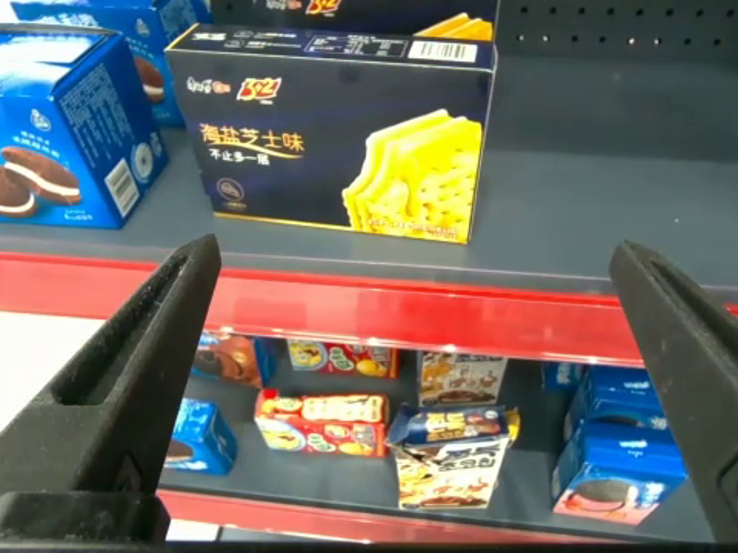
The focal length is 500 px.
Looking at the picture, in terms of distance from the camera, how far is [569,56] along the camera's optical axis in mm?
419

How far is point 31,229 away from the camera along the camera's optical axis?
294 mm

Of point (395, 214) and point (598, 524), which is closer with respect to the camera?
point (395, 214)

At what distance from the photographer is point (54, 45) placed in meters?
0.264

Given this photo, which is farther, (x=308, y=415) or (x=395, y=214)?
(x=308, y=415)

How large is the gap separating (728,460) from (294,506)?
523 mm

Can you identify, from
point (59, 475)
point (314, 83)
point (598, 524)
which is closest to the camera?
point (59, 475)

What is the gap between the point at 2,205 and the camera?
0.951 ft

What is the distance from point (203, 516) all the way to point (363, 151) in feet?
1.654

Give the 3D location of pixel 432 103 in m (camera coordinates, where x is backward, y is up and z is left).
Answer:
(-0.217, 0.074, -0.027)

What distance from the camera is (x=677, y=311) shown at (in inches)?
3.85

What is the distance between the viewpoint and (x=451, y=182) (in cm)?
24.3

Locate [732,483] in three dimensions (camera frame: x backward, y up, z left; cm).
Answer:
(-8.0, -3.4, -5.9)

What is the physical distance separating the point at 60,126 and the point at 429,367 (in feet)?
1.378

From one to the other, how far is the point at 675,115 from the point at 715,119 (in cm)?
2.7

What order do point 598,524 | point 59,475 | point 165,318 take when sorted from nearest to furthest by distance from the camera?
point 59,475 → point 165,318 → point 598,524

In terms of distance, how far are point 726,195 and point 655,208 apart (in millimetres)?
47

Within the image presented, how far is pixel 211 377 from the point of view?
0.638 metres

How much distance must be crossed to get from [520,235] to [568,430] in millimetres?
373

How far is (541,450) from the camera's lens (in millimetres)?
566

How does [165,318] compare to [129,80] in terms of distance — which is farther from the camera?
[129,80]

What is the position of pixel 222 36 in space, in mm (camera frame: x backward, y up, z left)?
(-235, 111, 68)

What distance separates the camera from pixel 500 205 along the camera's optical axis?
294 mm
